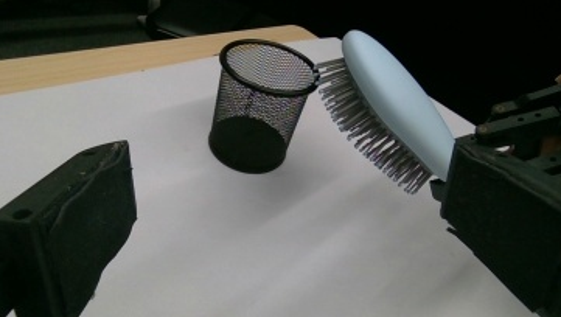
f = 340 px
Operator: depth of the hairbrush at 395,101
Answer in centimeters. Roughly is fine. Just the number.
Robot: 18
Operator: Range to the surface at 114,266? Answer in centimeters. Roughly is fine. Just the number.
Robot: 23
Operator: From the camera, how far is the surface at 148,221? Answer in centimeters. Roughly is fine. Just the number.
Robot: 26
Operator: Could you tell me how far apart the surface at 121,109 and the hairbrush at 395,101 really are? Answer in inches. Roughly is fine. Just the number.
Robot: 11
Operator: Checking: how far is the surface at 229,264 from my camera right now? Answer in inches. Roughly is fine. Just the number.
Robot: 10
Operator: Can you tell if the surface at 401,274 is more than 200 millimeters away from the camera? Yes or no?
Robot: Yes
